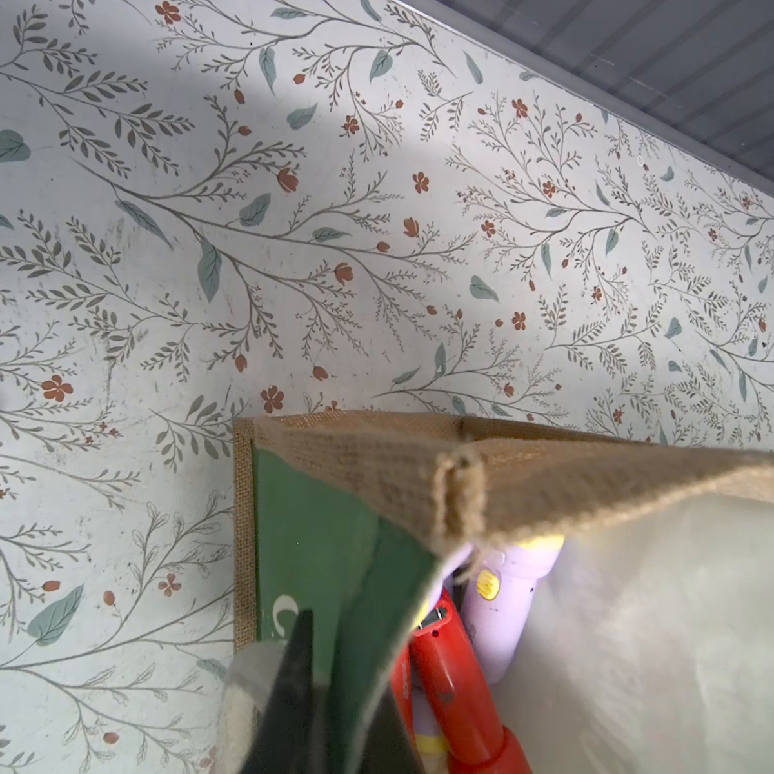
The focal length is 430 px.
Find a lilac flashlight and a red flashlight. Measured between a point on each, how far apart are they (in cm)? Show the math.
Lilac flashlight: at (502, 589), depth ≈ 25.4 cm
Red flashlight: at (485, 751), depth ≈ 23.4 cm
Gap across the image ≈ 7.5 cm
Depth gap = 25.4 - 23.4 = 2.0 cm
Distance = sqrt(gap across the image^2 + depth gap^2) = sqrt(7.5^2 + 2.0^2) = 7.8 cm
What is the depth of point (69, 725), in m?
0.243
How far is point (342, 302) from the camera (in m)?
0.330
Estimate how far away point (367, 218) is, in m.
0.345
